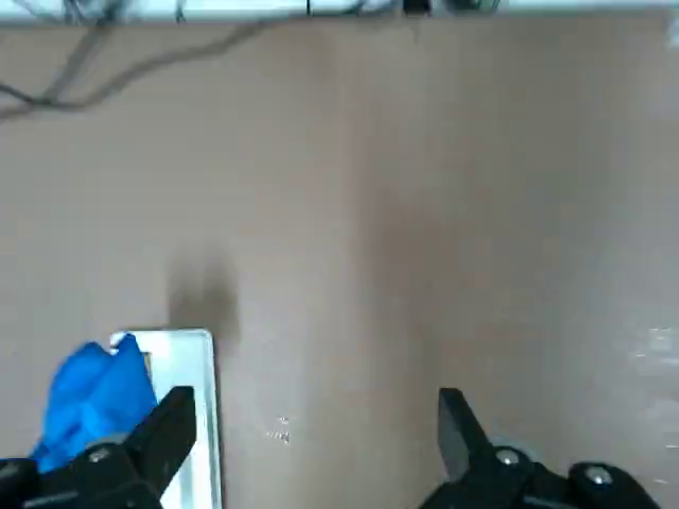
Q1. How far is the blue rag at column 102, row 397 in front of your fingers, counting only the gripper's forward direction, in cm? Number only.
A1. 12.3

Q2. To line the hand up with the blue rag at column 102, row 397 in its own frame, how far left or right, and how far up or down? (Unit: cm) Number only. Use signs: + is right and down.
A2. -16.3, 6.3

